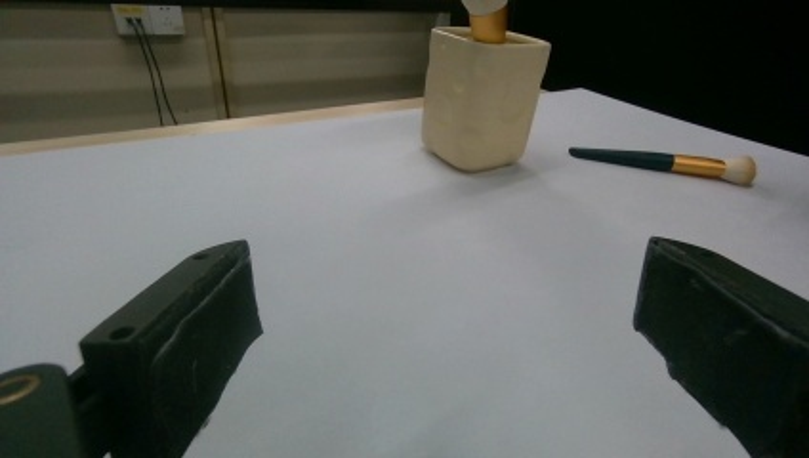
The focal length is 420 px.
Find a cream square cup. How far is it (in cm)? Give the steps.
Pixel: (483, 96)
Endpoints: (475, 170), (490, 45)
Size in pixels = sqrt((490 - 475)^2 + (170 - 45)^2) = 126 px
True size ≈ 10.2 cm
Distance = focal length * true size / size in pixels = 420 * 10.2 / 126 = 34.0 cm
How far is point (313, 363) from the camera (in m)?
0.187
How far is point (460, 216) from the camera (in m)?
0.307
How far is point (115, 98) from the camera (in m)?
1.210
